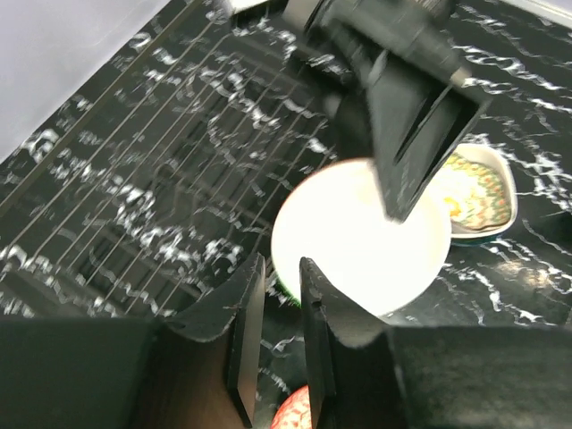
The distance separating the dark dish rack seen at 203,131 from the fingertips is 38 cm.
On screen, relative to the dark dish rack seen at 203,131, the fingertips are lower.
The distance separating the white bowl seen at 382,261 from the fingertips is 10 cm.
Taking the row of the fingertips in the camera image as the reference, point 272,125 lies above it.
